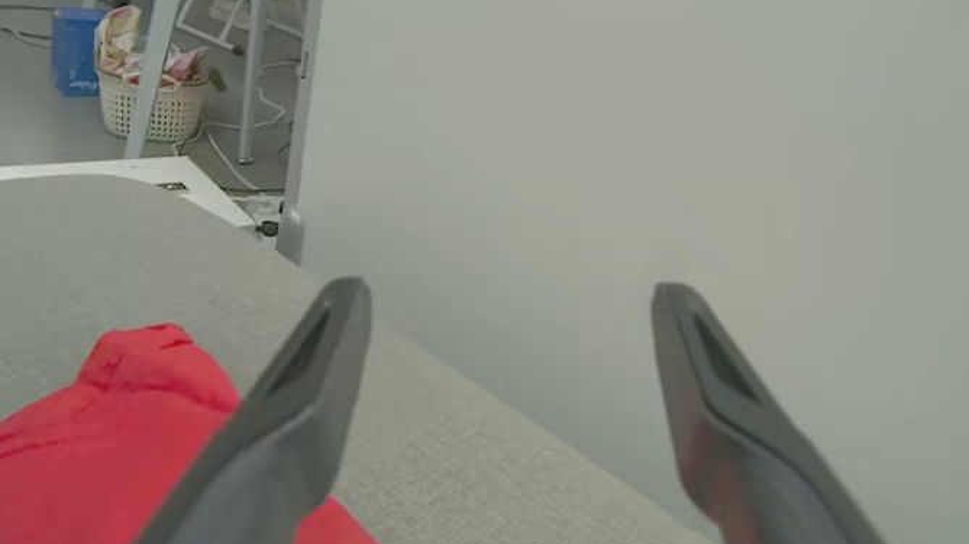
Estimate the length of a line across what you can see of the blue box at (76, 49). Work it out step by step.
Actual size ≈ 21.4 cm
Opposite edges: (73, 96), (79, 9)
Apparent size = sqrt((79 - 73)^2 + (96 - 9)^2) = 87 px
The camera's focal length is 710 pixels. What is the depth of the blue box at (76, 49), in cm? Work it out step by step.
Distance = focal length * actual size / apparent size = 710 * 21.4 / 87 = 174.6 cm
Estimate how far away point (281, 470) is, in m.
0.080
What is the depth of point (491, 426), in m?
0.489
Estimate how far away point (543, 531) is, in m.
0.405
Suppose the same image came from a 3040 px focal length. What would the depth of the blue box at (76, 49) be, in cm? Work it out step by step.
Distance = focal length * actual size / apparent size = 3040 * 21.4 / 87 = 747.8 cm
